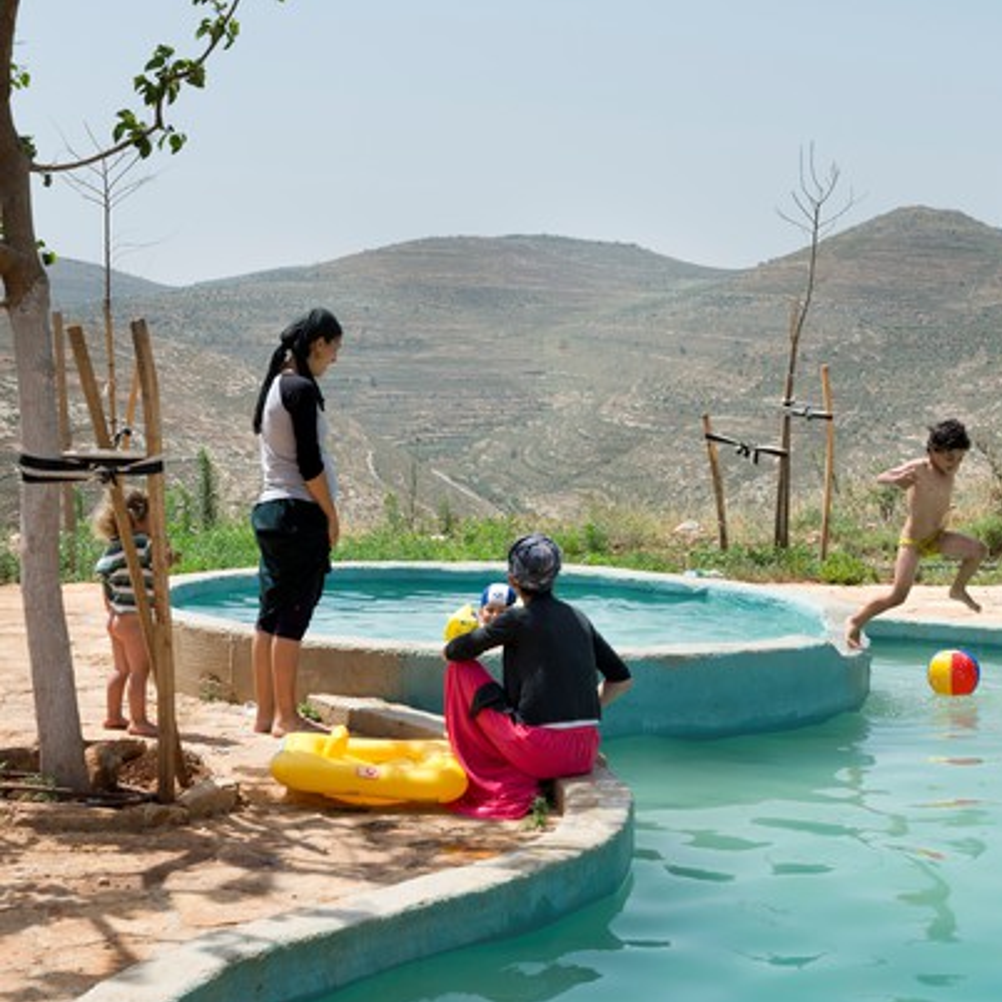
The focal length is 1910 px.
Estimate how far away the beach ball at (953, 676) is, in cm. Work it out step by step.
Edges: (926, 674), (980, 674)
True size ≈ 28.4 cm
Apparent size = 980 - 926 = 54 px
Depth = focal length * true size / apparent size = 1910 * 28.4 / 54 = 1004.5 cm
